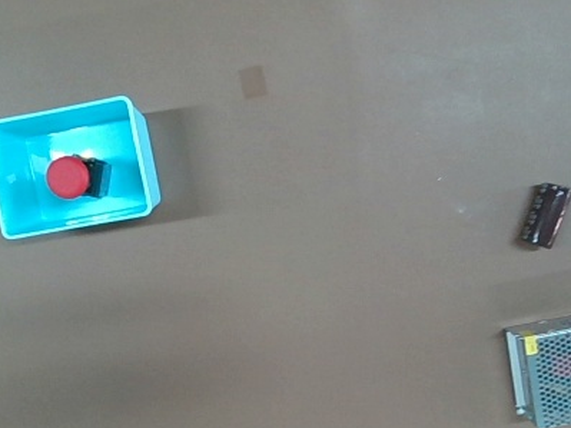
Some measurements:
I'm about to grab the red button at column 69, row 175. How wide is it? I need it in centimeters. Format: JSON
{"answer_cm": 3.7}
